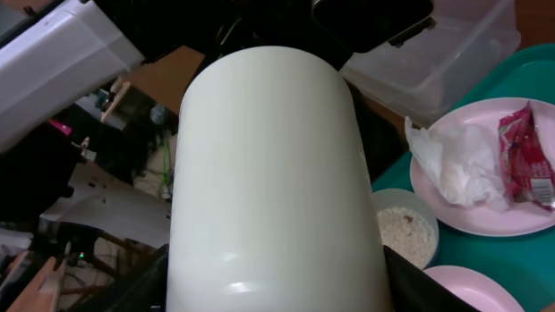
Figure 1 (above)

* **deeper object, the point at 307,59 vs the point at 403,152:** point at 403,152
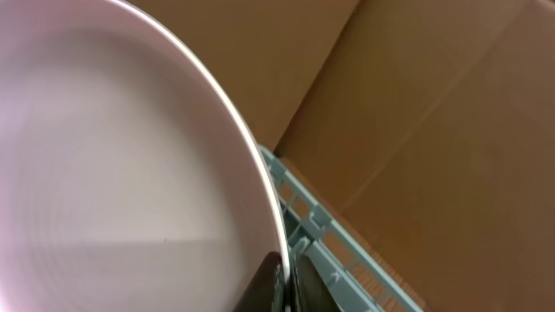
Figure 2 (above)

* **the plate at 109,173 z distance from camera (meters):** 0.134
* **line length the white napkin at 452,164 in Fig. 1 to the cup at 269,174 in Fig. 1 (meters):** 0.386
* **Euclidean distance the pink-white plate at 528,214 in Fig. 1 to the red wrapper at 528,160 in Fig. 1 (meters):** 0.062
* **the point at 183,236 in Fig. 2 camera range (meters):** 0.123
